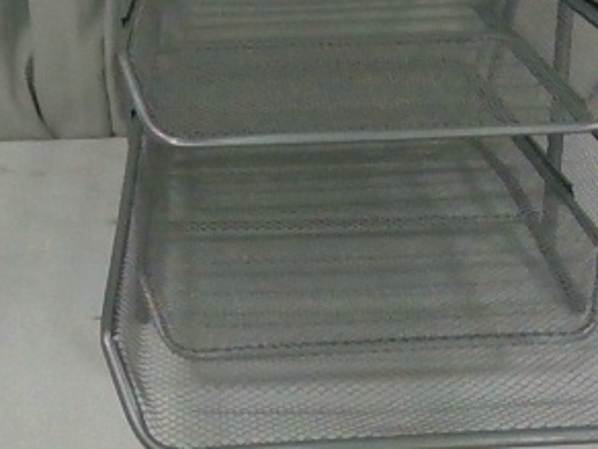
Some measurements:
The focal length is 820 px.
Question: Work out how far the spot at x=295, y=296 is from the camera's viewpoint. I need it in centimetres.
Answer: 55.5 cm

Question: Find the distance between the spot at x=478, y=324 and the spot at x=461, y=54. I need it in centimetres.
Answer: 27.8 cm

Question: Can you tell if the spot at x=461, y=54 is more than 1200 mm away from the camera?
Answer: no

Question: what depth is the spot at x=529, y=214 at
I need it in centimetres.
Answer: 63.8 cm

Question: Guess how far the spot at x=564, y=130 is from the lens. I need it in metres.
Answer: 0.431 m

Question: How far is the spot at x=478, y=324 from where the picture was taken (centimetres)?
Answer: 53.7 cm

